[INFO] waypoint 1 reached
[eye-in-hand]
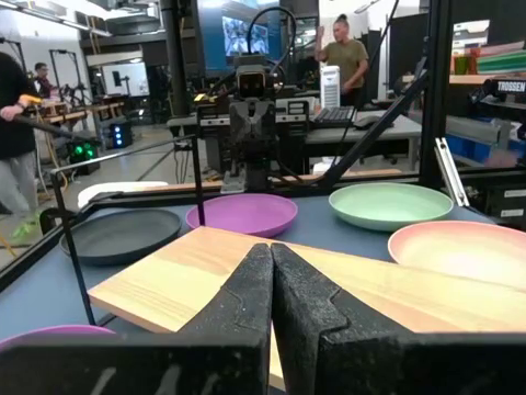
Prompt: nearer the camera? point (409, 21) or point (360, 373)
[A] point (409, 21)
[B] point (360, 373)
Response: [B] point (360, 373)

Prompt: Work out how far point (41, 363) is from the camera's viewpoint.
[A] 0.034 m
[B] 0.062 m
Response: [A] 0.034 m

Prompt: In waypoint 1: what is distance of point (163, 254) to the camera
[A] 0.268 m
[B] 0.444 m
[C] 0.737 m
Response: [B] 0.444 m

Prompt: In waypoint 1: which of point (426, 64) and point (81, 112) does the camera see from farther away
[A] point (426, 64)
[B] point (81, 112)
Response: [B] point (81, 112)

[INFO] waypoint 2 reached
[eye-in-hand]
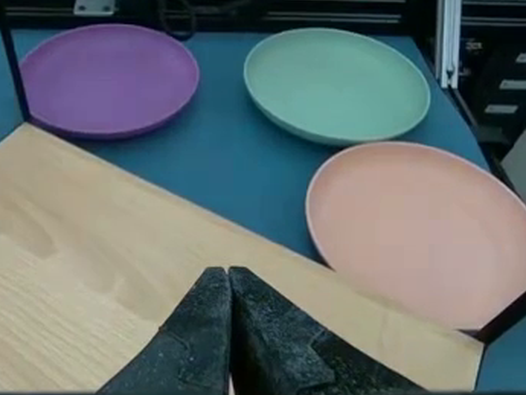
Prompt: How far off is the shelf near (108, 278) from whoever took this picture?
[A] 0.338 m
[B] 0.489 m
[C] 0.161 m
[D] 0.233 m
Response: [A] 0.338 m

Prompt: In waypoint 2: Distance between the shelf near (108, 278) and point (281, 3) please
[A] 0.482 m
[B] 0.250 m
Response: [A] 0.482 m

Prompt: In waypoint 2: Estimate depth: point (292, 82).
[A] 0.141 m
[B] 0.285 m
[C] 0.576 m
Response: [C] 0.576 m

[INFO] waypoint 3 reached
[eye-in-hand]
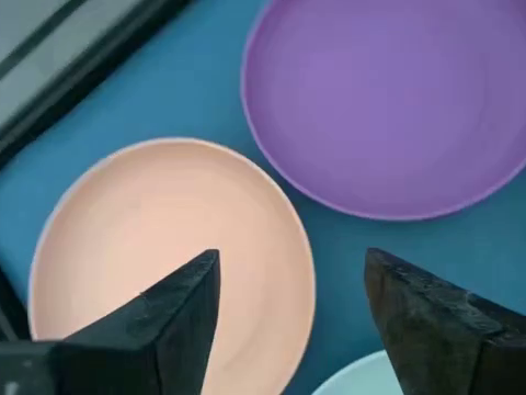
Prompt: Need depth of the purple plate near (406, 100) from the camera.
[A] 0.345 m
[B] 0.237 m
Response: [B] 0.237 m

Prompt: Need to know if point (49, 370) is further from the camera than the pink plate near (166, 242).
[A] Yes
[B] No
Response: [B] No

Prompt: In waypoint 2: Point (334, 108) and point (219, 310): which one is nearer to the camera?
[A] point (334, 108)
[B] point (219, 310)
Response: [B] point (219, 310)

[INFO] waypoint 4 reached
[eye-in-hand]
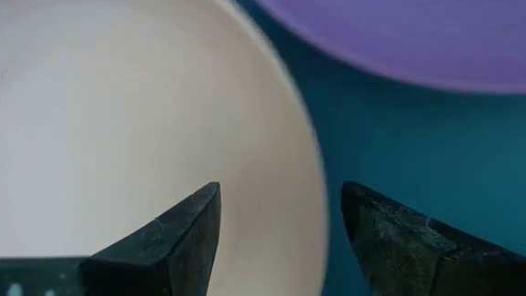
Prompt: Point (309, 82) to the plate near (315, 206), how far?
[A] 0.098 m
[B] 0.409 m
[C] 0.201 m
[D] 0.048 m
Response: [D] 0.048 m

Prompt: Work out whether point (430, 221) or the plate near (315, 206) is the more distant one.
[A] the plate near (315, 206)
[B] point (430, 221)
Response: [A] the plate near (315, 206)

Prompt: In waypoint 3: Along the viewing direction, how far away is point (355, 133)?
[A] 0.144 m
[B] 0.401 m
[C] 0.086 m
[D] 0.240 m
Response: [D] 0.240 m

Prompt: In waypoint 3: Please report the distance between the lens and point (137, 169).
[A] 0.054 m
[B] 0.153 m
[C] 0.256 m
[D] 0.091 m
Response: [C] 0.256 m

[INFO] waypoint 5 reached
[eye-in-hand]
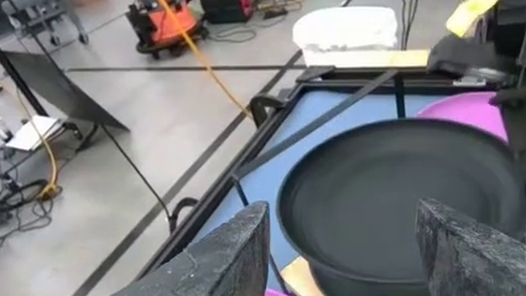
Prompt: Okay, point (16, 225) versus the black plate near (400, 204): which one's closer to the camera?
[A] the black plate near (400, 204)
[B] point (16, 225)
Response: [A] the black plate near (400, 204)

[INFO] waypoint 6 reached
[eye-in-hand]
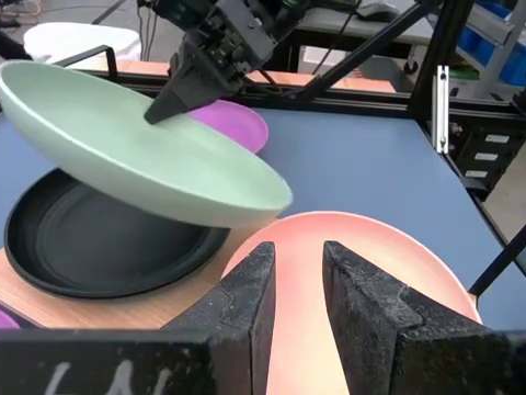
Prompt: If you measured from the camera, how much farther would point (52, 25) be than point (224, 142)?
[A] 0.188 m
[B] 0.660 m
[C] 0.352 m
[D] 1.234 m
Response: [D] 1.234 m

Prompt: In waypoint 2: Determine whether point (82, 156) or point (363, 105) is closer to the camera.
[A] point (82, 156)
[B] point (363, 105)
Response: [A] point (82, 156)

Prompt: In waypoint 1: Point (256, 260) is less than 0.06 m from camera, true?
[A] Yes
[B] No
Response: [B] No

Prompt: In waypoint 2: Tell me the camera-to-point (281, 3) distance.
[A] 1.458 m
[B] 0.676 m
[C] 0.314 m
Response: [B] 0.676 m

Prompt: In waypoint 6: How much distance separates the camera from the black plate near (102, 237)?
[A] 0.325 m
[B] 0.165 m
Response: [A] 0.325 m

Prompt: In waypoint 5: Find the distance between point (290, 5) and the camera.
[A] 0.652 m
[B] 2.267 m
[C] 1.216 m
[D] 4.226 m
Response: [D] 4.226 m

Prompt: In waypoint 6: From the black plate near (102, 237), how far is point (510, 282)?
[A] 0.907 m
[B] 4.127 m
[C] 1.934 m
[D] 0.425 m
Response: [D] 0.425 m

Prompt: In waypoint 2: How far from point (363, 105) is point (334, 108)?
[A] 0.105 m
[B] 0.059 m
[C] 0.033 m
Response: [C] 0.033 m

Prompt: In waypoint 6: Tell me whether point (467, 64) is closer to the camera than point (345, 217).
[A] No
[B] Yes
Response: [A] No

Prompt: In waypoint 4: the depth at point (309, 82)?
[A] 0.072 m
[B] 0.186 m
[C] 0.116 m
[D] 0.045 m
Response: [C] 0.116 m

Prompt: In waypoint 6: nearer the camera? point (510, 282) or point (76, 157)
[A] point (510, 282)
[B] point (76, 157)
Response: [B] point (76, 157)

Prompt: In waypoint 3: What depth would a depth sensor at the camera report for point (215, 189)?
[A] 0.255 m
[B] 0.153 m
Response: [A] 0.255 m

